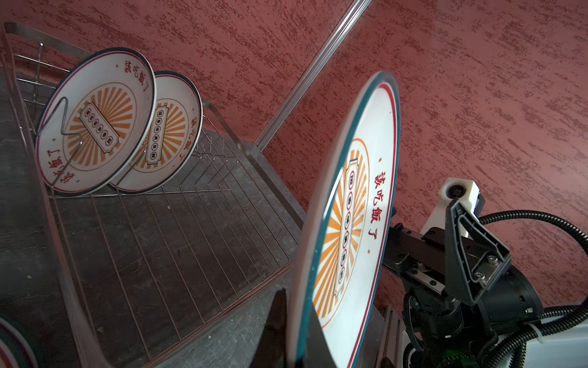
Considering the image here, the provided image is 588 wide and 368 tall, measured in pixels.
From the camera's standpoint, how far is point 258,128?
2.792ft

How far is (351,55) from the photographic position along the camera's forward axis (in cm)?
73.6

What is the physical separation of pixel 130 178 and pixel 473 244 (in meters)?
0.41

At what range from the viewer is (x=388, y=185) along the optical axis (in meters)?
0.21

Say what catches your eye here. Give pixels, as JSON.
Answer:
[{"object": "wire floor", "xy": [178, 229]}]

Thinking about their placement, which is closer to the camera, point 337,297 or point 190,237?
point 337,297

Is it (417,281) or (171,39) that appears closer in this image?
(417,281)

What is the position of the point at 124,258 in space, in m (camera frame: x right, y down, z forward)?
(-0.209, 0.088, 0.258)

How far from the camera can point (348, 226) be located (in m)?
0.17

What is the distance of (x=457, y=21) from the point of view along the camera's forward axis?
588 millimetres

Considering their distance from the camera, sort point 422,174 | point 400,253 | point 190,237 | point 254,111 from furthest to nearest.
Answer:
1. point 254,111
2. point 422,174
3. point 190,237
4. point 400,253

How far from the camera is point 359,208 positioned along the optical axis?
18.0 centimetres

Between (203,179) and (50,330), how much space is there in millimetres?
316

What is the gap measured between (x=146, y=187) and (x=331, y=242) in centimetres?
26.1

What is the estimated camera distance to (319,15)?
65.2cm

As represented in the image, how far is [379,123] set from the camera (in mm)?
154

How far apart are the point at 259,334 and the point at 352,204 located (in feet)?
0.86

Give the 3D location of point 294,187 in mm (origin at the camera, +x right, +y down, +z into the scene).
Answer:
(13, 16, 834)
